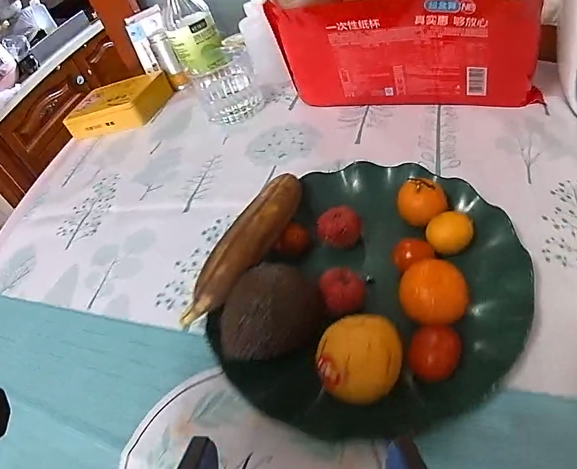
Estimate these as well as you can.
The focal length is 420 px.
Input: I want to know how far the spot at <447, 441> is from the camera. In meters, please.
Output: About 0.223 meters.
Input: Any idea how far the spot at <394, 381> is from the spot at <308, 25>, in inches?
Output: They're about 14.2 inches apart.
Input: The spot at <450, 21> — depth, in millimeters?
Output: 368 millimeters or so.
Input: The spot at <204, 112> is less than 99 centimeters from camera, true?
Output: yes
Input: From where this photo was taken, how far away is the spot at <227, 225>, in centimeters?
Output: About 40.7 centimeters from the camera.
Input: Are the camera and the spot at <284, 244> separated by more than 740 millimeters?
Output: no
